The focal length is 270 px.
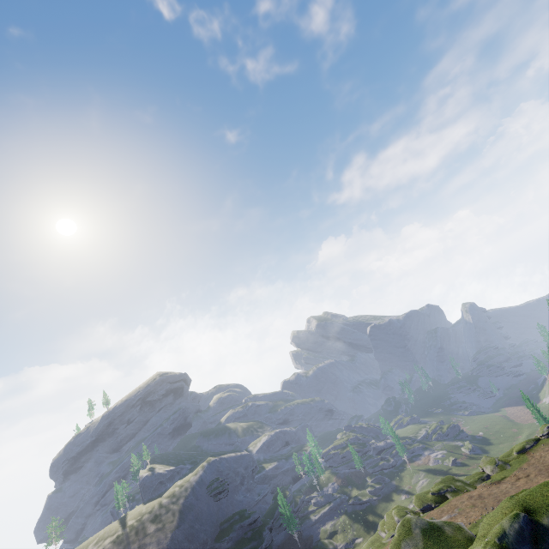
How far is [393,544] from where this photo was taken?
3038 centimetres

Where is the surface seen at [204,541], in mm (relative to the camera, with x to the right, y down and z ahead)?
(-19897, 76050, 78125)

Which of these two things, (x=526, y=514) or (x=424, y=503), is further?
(x=424, y=503)

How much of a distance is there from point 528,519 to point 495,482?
96.5 feet

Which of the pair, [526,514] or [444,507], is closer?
[526,514]

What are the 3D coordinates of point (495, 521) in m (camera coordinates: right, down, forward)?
(21.42, 24.00, 26.62)

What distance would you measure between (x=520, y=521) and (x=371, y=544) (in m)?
50.4

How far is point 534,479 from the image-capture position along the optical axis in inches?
1754

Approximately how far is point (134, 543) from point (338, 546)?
186 feet

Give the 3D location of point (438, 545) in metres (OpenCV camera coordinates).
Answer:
(17.19, 28.31, 28.72)

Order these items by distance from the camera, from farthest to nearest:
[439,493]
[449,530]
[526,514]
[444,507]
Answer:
[439,493]
[444,507]
[449,530]
[526,514]

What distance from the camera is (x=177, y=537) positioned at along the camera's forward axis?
7638 centimetres

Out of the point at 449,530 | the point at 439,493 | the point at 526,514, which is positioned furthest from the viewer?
the point at 439,493

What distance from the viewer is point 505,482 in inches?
1825

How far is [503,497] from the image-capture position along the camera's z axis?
4178 centimetres

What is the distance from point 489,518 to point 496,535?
8.31 feet

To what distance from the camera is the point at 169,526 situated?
78.6 metres

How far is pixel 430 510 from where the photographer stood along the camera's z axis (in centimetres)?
4616

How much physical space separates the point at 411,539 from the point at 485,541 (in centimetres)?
767

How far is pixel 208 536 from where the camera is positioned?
261 ft

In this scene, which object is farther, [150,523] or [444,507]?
[150,523]

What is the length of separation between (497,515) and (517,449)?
37.9m

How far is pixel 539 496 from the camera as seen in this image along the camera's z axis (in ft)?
85.1
